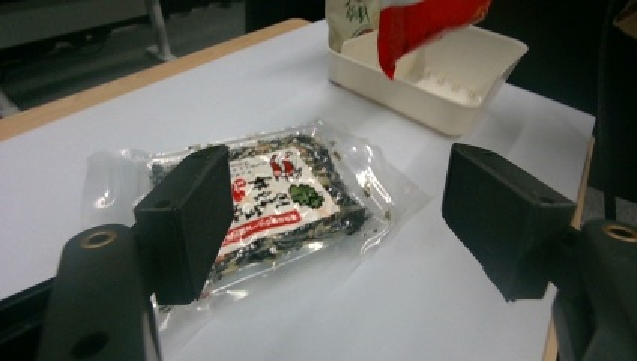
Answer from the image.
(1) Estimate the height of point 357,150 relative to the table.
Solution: It's 0.7 inches up.
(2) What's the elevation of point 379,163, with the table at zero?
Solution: Its height is 0.7 inches.
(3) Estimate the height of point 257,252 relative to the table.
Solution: Its height is 0.6 inches.
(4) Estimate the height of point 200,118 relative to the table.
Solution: It's 0.0 inches up.
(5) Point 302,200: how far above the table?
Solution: It's 0.7 inches up.
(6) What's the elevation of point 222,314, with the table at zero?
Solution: Its height is 0.0 inches.
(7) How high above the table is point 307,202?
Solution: Its height is 0.7 inches.
